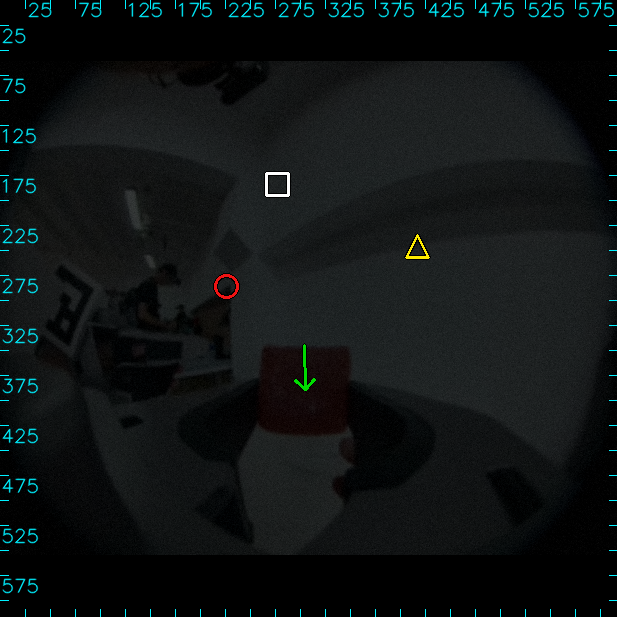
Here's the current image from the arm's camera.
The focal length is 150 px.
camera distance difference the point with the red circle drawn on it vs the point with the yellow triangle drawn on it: 92.5 cm.
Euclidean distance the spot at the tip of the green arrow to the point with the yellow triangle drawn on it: 54.8 cm.
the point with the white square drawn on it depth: 71.2 cm.
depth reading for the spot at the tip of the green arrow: 8.5 cm.
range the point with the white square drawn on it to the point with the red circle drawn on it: 102.3 cm.
